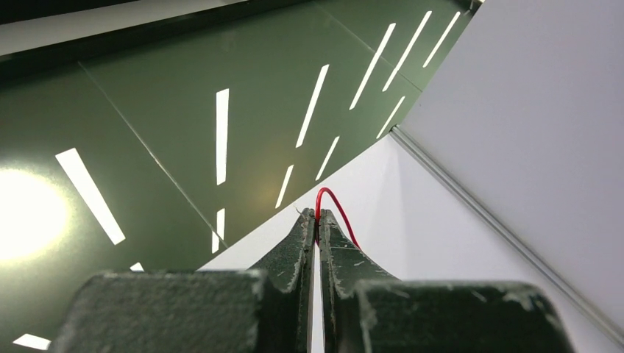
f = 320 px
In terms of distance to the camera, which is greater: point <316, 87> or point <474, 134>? point <316, 87>
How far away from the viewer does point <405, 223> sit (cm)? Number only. 91.0
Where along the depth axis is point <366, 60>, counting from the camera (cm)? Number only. 147.6
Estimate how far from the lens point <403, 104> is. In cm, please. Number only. 137.6
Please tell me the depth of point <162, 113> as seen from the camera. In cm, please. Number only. 100.3
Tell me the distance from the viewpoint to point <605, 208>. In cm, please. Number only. 74.3
